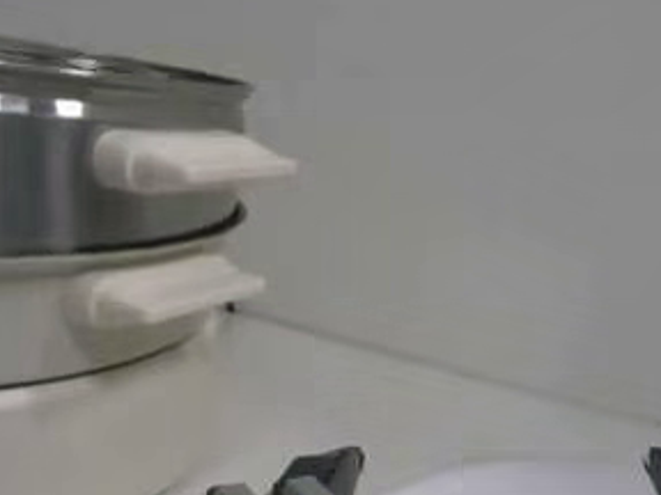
The point at <104, 95> appears at a camera distance of 0.32 m.
The point at <503, 253> sits 0.61 m from the camera.
The point at <467, 156> sits 0.61 m from the camera.
The distance from the point at <104, 95> to the point at <503, 253> is 0.37 m.
The point at <377, 283> appears at a camera distance of 0.67 m.
